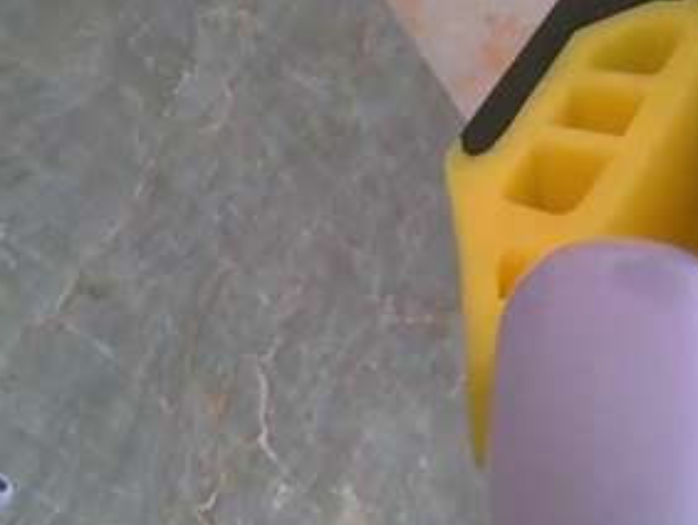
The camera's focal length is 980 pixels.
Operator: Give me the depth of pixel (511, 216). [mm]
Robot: 107 millimetres
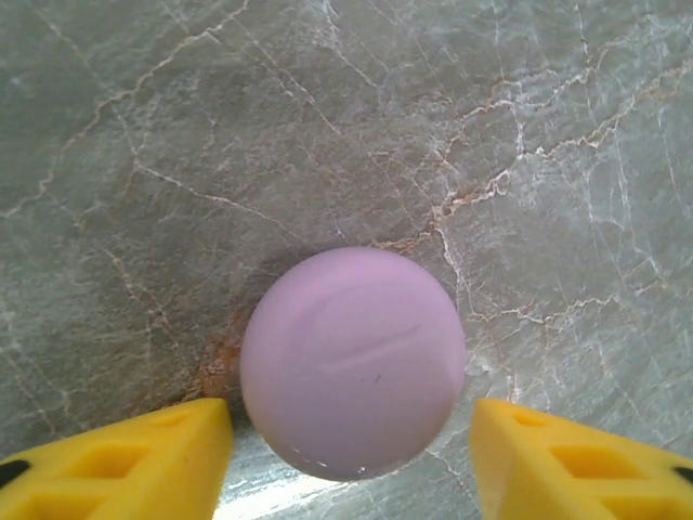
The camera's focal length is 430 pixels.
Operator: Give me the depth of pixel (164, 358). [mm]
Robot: 88 millimetres
